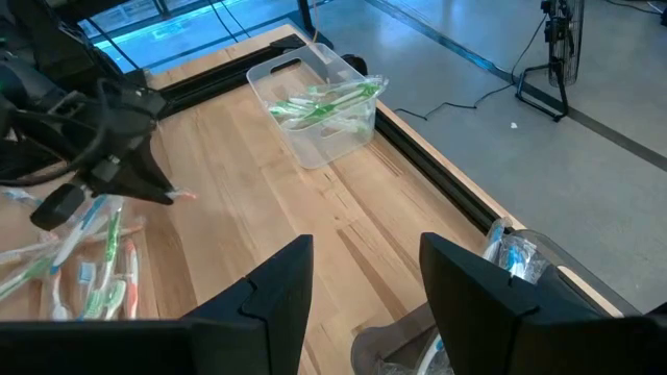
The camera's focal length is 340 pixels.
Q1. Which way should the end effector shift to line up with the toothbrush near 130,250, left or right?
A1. For the toothbrush near 130,250, it's left.

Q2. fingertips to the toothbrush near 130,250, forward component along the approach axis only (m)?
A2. About 0.279 m along the axis.

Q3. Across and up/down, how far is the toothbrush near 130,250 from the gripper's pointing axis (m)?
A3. Move the gripper 0.282 m to the left and 0.172 m down.

